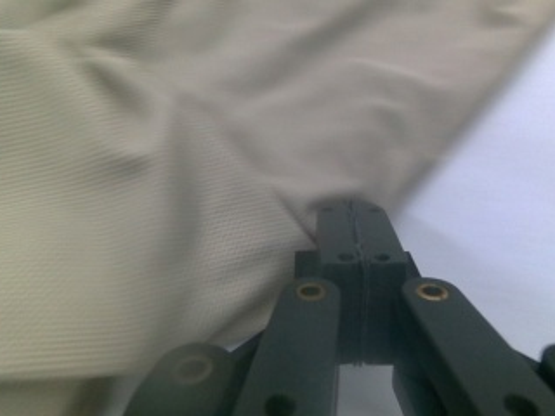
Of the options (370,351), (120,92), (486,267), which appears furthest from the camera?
(120,92)

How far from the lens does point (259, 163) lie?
11.1cm

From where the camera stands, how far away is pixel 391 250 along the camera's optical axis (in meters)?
0.077

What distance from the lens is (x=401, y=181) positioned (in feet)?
0.336

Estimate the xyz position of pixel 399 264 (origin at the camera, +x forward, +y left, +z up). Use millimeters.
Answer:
(74, -25, -11)

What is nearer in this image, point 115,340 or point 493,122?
point 115,340

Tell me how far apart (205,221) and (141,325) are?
30 millimetres

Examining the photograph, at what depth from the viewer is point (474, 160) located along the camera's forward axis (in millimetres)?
107

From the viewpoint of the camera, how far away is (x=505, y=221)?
0.113 metres

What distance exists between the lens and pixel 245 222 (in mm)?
101

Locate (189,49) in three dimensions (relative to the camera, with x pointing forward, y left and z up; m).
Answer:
(0.135, 0.030, 0.056)

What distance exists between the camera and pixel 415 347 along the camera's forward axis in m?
0.061

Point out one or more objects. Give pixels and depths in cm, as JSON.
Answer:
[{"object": "cloth", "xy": [118, 189], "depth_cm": 11.1}]

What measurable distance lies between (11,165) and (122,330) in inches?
2.53

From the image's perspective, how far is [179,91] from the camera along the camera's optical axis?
0.413 feet

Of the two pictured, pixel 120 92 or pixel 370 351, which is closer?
pixel 370 351

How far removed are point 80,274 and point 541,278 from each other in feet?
0.426

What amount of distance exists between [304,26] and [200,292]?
101 mm
